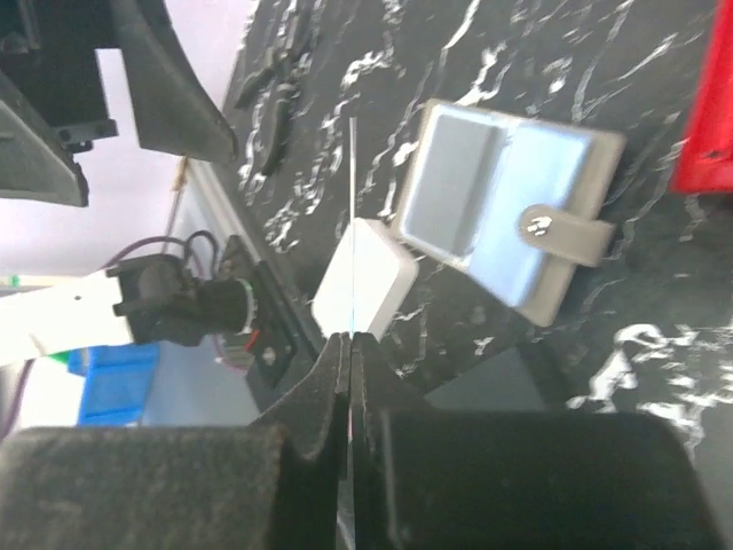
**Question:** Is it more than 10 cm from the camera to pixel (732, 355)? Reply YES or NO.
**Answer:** YES

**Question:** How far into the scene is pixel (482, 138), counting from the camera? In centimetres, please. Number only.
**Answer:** 31.4

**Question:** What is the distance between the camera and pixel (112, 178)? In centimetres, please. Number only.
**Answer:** 73.8

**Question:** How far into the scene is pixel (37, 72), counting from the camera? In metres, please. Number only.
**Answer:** 0.227

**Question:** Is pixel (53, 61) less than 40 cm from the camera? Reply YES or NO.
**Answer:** YES

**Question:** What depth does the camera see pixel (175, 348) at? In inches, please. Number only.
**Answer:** 31.0

